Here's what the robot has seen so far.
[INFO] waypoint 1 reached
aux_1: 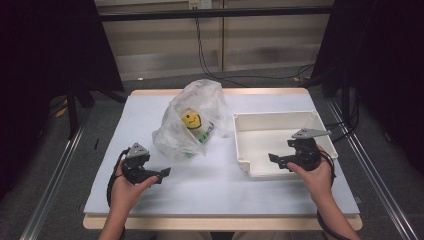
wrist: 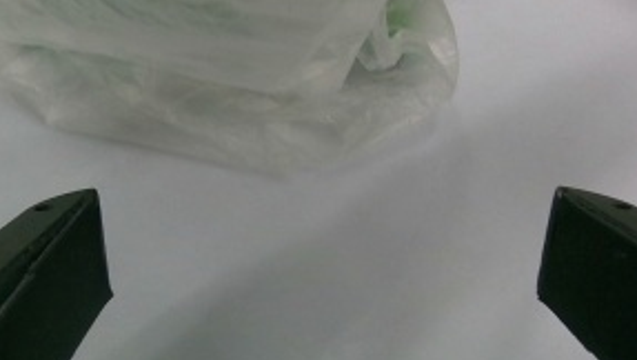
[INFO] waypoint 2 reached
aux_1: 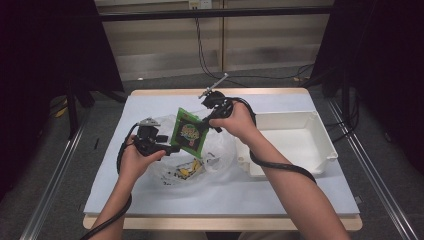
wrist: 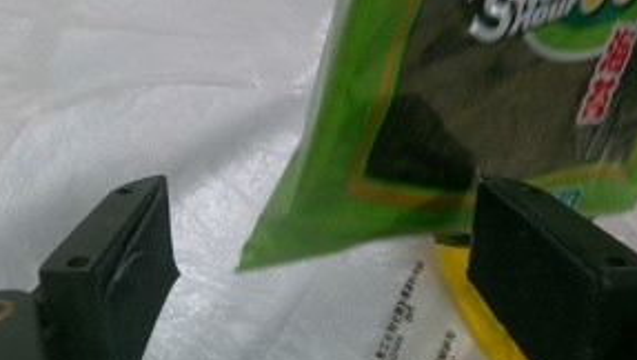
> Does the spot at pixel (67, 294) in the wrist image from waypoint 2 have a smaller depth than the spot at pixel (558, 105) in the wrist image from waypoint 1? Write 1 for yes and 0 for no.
1
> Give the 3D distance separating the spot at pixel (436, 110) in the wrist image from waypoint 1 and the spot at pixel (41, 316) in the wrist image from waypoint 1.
15.5cm
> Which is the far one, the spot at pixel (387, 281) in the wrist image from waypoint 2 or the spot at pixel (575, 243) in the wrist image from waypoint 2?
The spot at pixel (387, 281) in the wrist image from waypoint 2
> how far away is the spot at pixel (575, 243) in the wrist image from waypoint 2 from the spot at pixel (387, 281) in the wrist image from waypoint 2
11.4cm
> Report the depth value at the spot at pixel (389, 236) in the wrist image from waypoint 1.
15.8cm
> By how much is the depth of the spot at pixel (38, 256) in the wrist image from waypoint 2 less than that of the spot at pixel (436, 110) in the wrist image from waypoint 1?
3.6cm
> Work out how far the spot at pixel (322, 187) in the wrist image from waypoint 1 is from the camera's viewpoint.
16.2cm
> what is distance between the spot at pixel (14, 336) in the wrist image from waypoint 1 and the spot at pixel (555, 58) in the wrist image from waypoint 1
22.2cm
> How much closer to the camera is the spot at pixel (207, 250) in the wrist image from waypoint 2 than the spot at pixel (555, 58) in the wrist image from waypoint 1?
4.5cm
